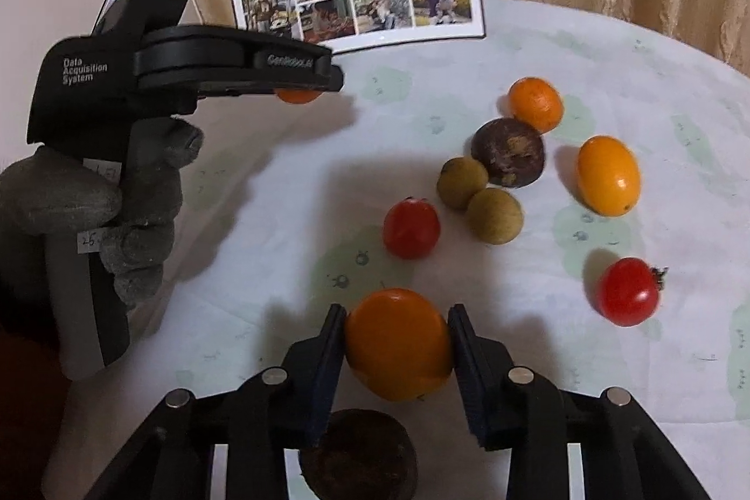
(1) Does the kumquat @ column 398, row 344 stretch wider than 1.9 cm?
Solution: Yep.
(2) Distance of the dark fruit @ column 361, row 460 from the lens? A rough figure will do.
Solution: 8 cm.
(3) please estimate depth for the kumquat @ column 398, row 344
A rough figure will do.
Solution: 10 cm.
